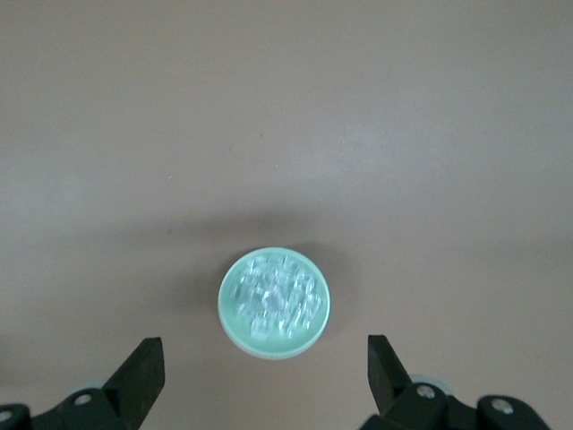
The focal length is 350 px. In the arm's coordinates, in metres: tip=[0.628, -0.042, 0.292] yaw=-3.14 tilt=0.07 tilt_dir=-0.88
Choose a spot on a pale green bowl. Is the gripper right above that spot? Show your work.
Pale green bowl: pixel (277, 347)
Spot straight below the gripper: (287, 252)
Error right in the image ≈ -0.014 m
Error up in the image ≈ -0.122 m
Image right, in the arm's axes = (cos(yaw), sin(yaw)) = (cos(-3.14), sin(-3.14)) = (-1.000, -0.002)
Image up, in the arm's axes = (-sin(yaw), cos(yaw)) = (0.002, -1.000)
Move = error right · image right + error up · image up = -0.014 · (-1.000, -0.002) + (-0.122) · (0.002, -1.000) = (0.014, 0.122) m
Target = tip + move = (0.628, -0.042) + (0.014, 0.122) = (0.642, 0.080) m
Length of the move = √(0.014² + 0.122²) = 0.123 m
Lined up (within 0.02 m)? 0.123 ≥ 0.02, so no
